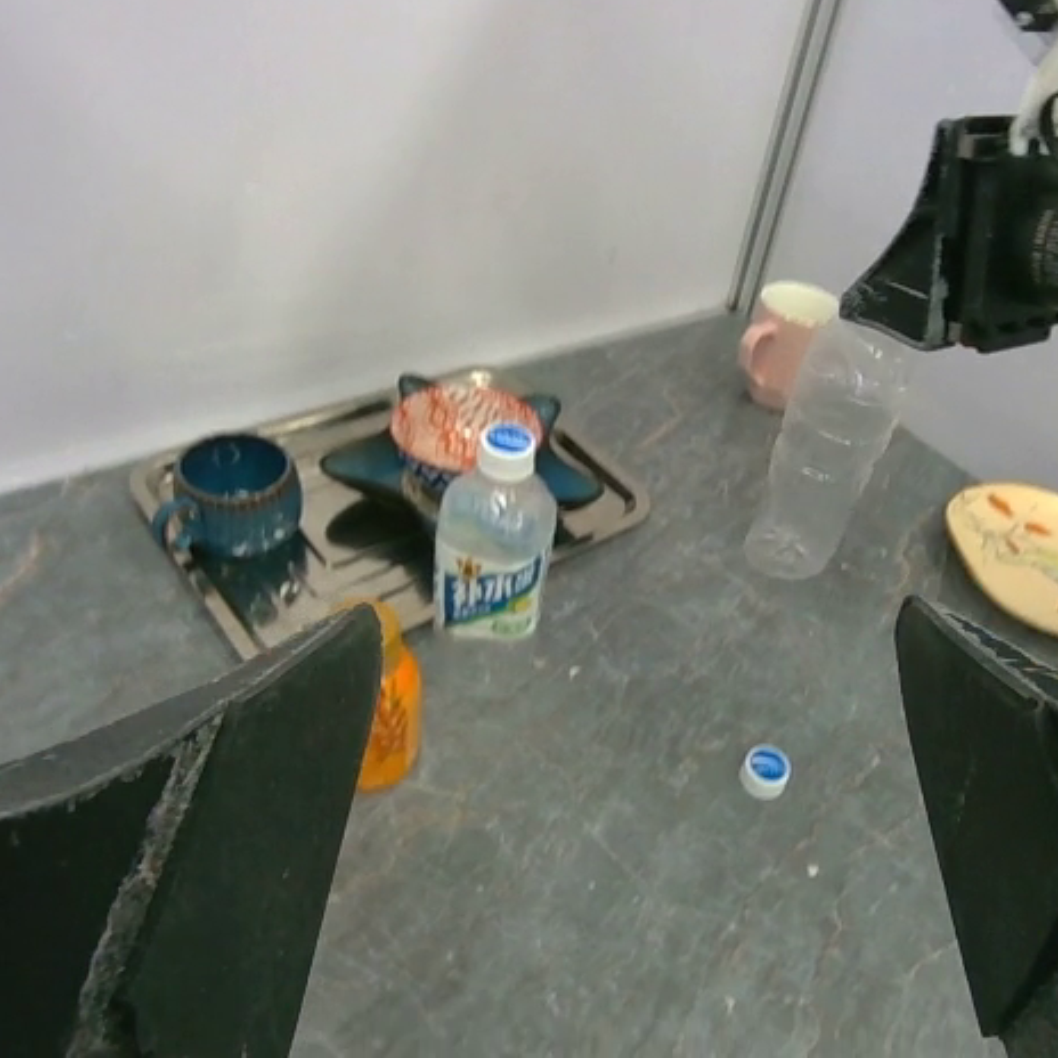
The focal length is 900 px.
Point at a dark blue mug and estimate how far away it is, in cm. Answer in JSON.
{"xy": [233, 509], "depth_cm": 60.2}
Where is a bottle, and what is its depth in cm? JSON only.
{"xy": [495, 511], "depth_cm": 49.0}
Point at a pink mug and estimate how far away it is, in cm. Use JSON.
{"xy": [790, 311], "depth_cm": 88.6}
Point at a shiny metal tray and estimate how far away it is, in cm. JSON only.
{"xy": [359, 546], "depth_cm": 67.5}
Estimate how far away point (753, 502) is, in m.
0.808
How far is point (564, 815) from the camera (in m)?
0.540
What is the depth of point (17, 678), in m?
0.539
